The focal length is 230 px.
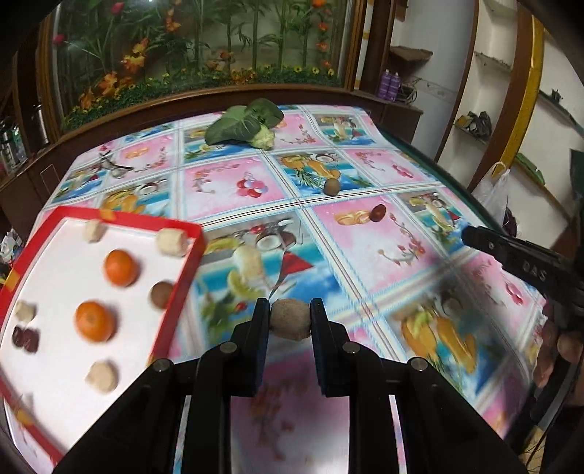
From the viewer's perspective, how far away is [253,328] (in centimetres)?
8.8

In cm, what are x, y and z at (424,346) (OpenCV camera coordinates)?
(11.3, 8.4, 15.2)

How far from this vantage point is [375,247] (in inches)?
8.76

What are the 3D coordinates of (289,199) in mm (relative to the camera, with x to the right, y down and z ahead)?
(1, -56, 260)

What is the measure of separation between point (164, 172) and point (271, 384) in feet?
1.028

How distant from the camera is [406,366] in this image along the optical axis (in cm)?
6.3

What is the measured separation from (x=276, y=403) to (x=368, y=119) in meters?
0.591

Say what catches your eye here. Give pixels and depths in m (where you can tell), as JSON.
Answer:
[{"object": "red-rimmed white tray", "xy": [47, 372]}, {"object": "small brown round fruit", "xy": [291, 318], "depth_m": 0.111}, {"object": "dark red fruit", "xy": [378, 212], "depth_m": 0.243}, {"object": "fruit-print tablecloth", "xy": [420, 233], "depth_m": 0.245}]

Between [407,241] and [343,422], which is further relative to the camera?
[407,241]

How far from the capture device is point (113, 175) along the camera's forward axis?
0.281 m

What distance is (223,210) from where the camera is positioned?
239 millimetres

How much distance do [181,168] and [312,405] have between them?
336 millimetres

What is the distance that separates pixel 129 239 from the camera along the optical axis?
0.191 m

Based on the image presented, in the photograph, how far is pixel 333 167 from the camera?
329mm

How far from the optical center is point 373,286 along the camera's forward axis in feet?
0.623

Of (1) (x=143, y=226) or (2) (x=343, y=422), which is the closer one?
(2) (x=343, y=422)

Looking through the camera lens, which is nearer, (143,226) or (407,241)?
(143,226)

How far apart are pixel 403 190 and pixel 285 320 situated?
0.294 m
